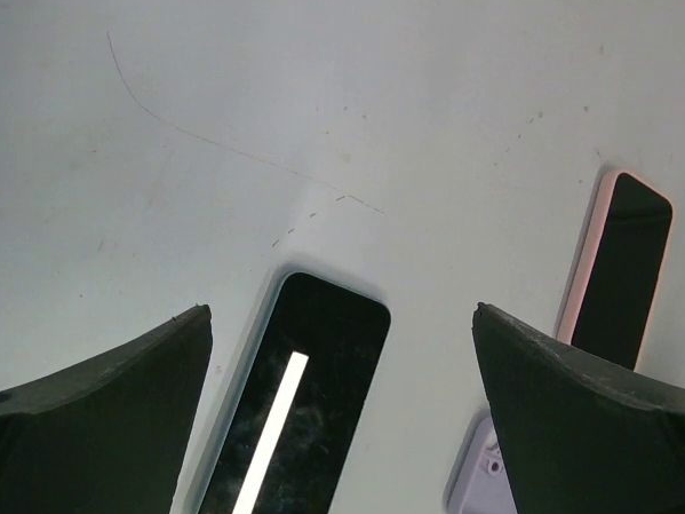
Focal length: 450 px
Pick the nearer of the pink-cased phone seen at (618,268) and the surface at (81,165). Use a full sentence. Between the pink-cased phone seen at (618,268) and the surface at (81,165), the one closer to the camera is the surface at (81,165).
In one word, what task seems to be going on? Grasping
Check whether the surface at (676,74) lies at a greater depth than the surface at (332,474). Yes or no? Yes.
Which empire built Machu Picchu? The Inca Empire
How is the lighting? The lighting is soft and somewhat dim, with a bright reflection on one glossy black surface.
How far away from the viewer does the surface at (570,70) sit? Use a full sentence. From where the picture was taken, the surface at (570,70) is about 0.322 meters away.
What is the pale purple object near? The pale purple object is next to the right gripper finger, which partly hides it.
